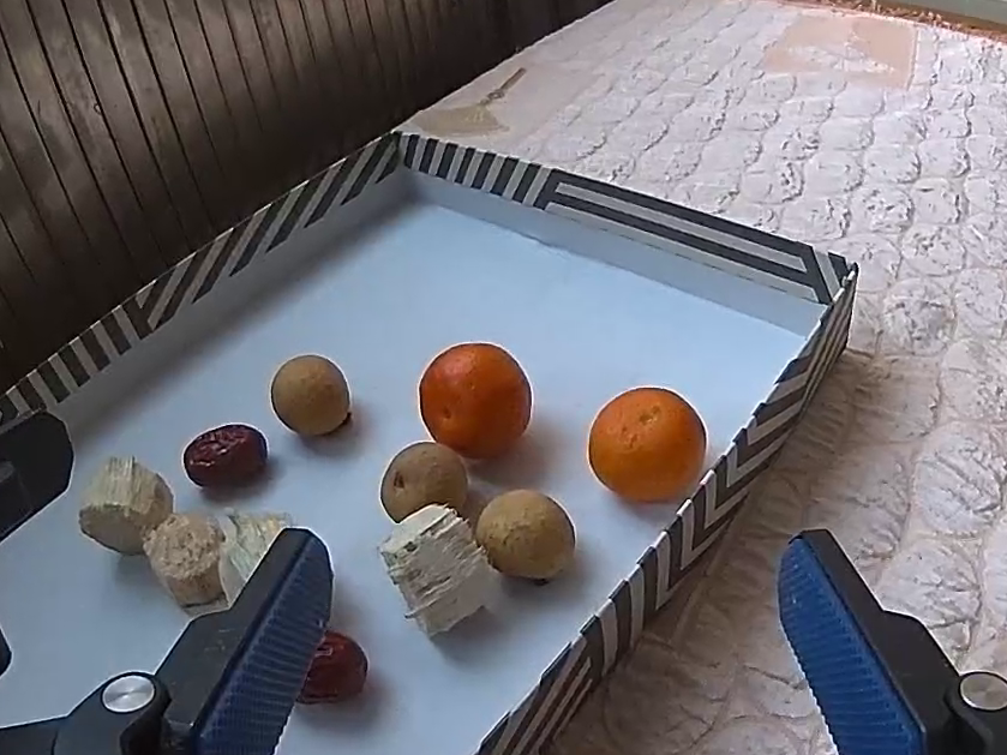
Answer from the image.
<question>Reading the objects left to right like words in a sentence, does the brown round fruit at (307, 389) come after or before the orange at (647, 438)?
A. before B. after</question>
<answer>A</answer>
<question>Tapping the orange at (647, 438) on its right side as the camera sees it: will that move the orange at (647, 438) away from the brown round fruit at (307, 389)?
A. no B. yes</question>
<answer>A</answer>
